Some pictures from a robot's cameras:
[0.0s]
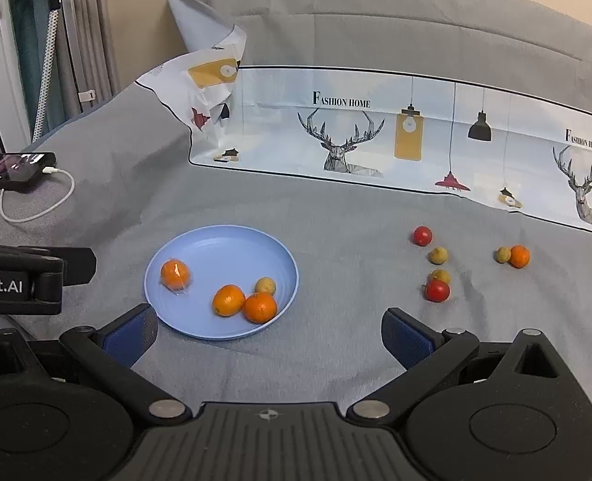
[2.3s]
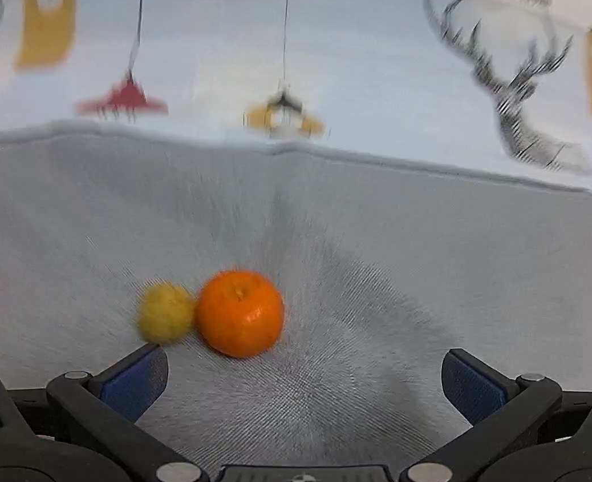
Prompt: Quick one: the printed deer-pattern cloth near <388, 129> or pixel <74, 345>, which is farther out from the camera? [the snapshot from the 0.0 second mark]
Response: the printed deer-pattern cloth near <388, 129>

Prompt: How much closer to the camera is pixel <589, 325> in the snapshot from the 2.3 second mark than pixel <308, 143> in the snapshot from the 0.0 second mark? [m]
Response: 0.548 meters

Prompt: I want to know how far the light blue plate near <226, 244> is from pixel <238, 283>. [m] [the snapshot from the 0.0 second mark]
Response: approximately 0.077 meters

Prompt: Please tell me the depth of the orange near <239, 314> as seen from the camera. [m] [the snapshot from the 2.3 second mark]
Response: approximately 0.165 meters

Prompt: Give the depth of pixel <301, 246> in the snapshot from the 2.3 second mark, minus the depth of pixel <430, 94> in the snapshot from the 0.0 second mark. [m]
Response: -0.441 meters

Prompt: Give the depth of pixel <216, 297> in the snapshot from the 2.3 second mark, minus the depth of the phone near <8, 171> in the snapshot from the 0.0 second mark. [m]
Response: -0.163 meters

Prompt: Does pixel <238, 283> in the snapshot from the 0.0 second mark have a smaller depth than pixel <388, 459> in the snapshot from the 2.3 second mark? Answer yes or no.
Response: no

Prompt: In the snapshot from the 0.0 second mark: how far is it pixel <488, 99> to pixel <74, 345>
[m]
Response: approximately 0.804 meters

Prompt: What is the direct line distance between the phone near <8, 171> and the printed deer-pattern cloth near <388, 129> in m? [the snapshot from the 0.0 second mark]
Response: approximately 0.712 meters

